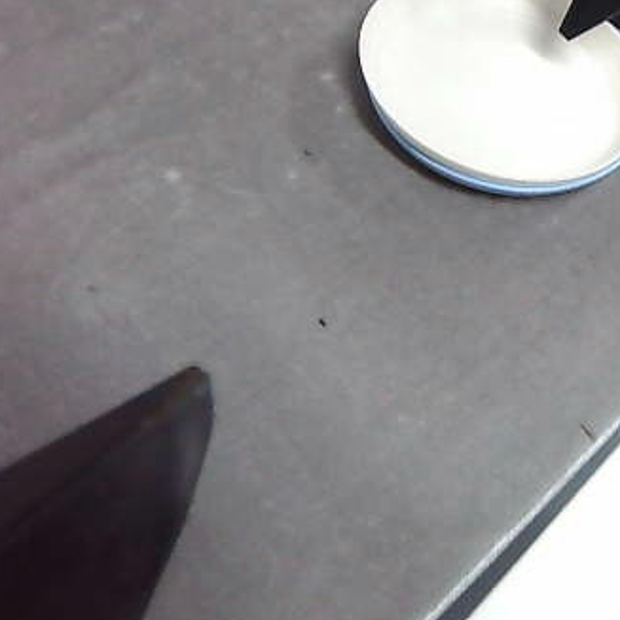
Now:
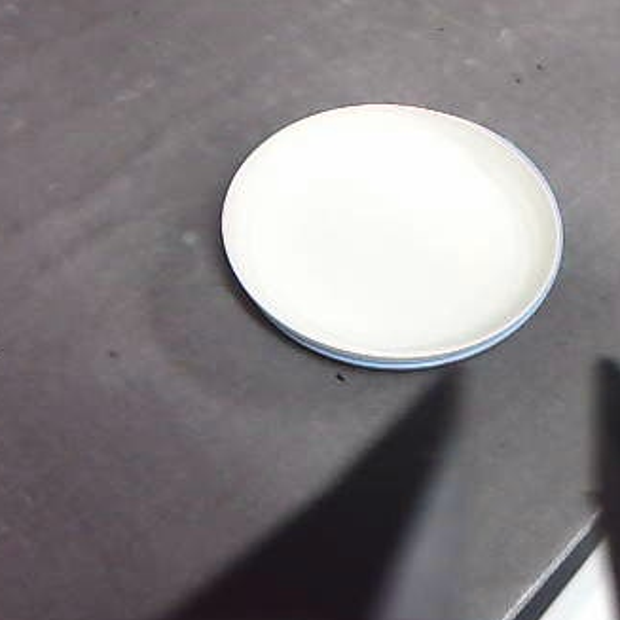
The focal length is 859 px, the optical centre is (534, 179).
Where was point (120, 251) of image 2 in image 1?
[102, 185]
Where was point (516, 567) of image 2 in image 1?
[492, 516]
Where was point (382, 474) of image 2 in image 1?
on the gripper
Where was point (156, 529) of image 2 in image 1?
hidden
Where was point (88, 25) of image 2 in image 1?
out of view
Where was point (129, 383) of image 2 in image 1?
[109, 319]
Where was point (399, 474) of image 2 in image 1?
on the gripper
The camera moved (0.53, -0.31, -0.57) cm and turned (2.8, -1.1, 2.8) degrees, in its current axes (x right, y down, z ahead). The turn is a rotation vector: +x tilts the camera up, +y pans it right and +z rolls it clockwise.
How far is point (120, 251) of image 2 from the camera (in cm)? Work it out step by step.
Same point in image 1: (102, 185)
Lens distortion: small
Corrected for the turn = (102, 185) rotated by (-2.8, 1.1, -2.8) degrees = (123, 247)
Disparity in y = 247 - 251 = -4 px, too small to triangulate
Depth ≈ 51.9 cm
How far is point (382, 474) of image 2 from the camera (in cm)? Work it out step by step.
Same point in image 1: it moves with the camera, so can't triangulate
Depth ≈ 9.0 cm
